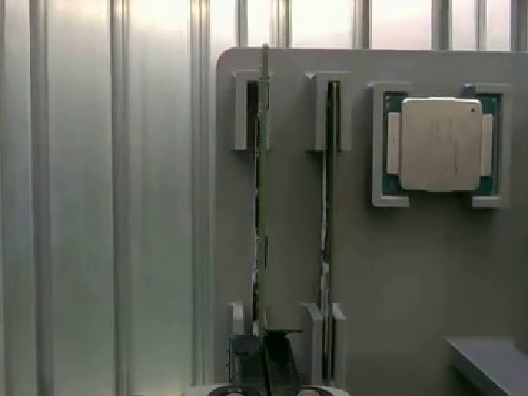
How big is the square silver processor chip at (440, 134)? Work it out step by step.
True size ≈ 4.3 cm
Endpoints: (440, 97), (440, 190)
Apparent size = 190 - 97 = 93 px
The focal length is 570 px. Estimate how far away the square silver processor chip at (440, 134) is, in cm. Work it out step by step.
Distance = focal length × true size / apparent size = 570 × 4.3 / 93 = 26.4 cm
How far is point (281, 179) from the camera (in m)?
0.273
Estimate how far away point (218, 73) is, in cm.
27.4
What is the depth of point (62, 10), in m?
0.277
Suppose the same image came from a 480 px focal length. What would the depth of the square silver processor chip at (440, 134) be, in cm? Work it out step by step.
Distance = focal length × true size / apparent size = 480 × 4.3 / 93 = 22.2 cm
